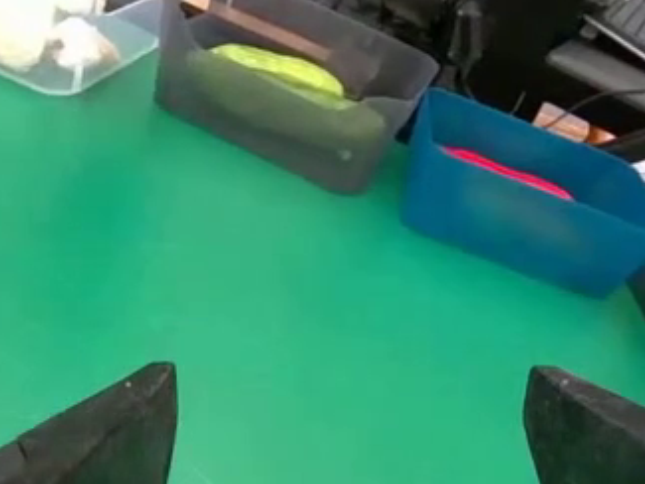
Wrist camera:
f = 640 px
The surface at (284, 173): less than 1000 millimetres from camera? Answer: Yep
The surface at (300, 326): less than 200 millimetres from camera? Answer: Nope
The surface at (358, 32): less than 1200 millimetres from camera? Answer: Yep
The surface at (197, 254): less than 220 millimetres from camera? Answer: Nope
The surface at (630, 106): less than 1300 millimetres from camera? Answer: Yep
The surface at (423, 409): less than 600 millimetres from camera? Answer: Yep
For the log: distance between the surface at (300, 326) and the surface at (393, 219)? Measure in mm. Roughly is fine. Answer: 161 millimetres
